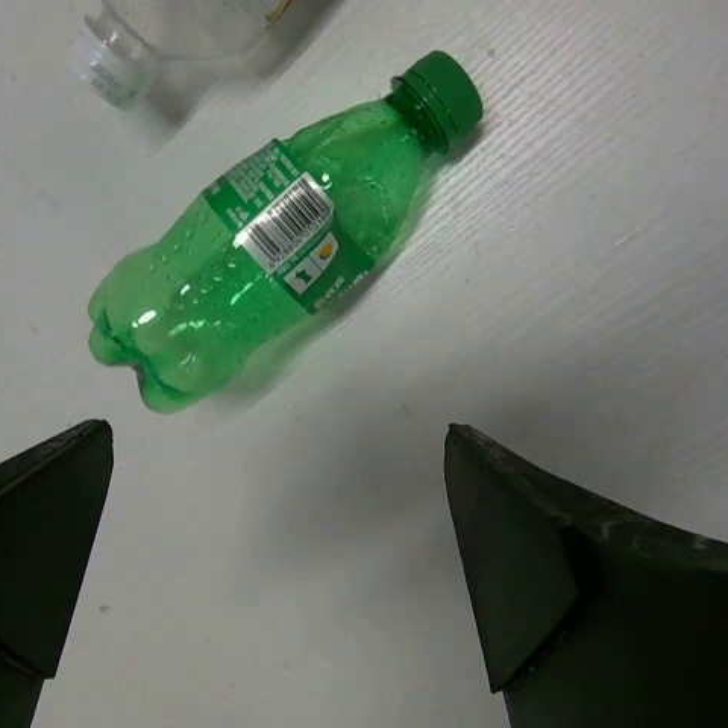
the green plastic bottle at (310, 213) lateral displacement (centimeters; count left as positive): -0.9
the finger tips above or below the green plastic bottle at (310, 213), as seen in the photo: below
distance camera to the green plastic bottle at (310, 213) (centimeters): 18.7
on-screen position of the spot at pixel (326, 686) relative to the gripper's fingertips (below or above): below
